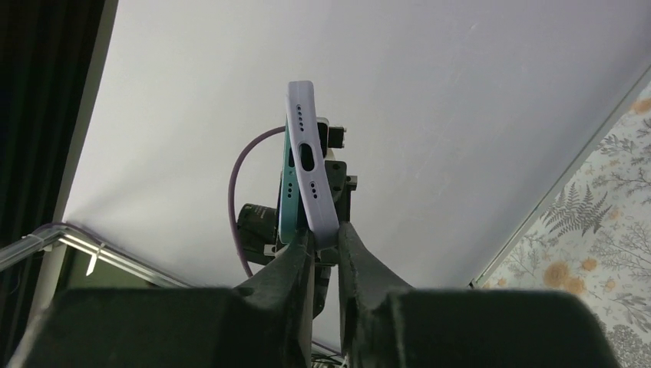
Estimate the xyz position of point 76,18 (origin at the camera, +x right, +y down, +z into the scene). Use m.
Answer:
(-1.491, -1.000, 1.939)

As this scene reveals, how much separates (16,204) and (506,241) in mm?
2799

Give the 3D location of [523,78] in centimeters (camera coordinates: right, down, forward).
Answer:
(37.7, -21.2, 63.7)

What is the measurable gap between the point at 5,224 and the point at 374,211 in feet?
8.55

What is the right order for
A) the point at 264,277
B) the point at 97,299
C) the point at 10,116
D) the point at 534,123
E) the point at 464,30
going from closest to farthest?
the point at 97,299
the point at 264,277
the point at 464,30
the point at 534,123
the point at 10,116

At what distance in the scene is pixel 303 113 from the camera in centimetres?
14.1

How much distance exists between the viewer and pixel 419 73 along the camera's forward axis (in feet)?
2.13

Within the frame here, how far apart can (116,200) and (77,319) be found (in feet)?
3.00

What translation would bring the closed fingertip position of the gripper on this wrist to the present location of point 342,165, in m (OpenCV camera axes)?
(0.014, -0.041, 0.179)

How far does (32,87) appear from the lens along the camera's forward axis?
75.00 inches

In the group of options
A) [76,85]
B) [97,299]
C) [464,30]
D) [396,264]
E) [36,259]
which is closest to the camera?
[97,299]

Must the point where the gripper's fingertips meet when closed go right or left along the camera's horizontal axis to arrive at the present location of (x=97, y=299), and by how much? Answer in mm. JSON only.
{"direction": "left", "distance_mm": 23}

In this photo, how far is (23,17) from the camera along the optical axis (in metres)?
1.70

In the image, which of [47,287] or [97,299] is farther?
[47,287]

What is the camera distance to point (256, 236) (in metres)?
0.39

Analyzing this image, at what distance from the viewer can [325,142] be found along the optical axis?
0.36 meters

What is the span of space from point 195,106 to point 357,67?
0.35 metres

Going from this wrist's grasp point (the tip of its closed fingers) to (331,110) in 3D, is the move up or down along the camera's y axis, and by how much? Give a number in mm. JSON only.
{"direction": "up", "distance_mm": 180}

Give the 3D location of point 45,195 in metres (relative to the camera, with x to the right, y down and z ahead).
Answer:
(-1.970, 0.056, 2.284)

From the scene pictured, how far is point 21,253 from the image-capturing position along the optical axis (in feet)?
2.37

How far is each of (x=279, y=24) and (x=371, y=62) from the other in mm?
192

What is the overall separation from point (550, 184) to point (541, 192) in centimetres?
2.3

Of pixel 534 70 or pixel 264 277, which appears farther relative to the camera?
pixel 534 70

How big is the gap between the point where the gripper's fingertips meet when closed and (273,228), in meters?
0.25

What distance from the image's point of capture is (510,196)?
71.8 centimetres

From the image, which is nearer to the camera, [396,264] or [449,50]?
[449,50]

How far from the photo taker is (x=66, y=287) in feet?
9.08
